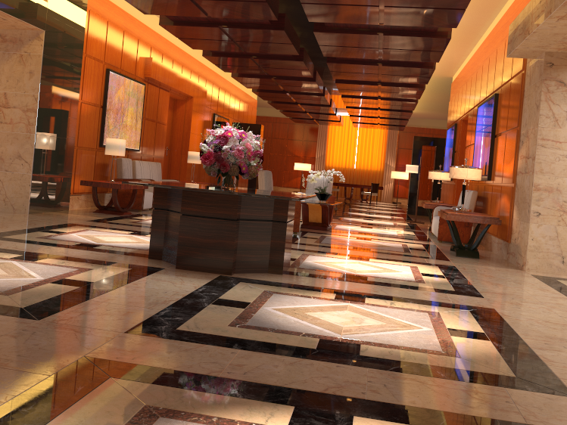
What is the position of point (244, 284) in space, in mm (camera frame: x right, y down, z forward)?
(-320, 593, 5564)

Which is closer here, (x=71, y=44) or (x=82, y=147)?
(x=71, y=44)

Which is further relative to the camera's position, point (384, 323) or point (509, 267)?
point (509, 267)

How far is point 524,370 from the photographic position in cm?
377

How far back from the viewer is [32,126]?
9.71m

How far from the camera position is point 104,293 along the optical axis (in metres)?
4.65

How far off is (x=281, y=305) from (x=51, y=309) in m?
1.61

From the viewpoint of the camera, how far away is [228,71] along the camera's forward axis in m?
16.0

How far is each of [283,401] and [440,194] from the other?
17.6 m

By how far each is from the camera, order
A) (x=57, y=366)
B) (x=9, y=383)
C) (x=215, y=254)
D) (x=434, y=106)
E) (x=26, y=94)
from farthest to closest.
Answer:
(x=434, y=106)
(x=26, y=94)
(x=215, y=254)
(x=57, y=366)
(x=9, y=383)

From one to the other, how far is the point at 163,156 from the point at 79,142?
582cm

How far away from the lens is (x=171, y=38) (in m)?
15.7

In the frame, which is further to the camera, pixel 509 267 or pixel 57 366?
pixel 509 267

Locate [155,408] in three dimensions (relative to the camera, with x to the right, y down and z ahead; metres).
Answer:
(-0.49, 0.75, 2.60)

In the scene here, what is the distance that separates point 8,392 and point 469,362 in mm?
2412

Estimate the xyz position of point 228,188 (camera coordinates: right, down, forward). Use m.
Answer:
(-0.54, -0.23, 6.55)

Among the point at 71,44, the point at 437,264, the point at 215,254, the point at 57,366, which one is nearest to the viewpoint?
the point at 57,366

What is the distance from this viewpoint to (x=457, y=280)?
7078 millimetres

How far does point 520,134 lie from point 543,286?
2948mm

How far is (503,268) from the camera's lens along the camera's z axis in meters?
8.62

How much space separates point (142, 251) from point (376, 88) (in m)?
11.1

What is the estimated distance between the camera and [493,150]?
445 inches

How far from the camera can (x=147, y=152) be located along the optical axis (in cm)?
1480
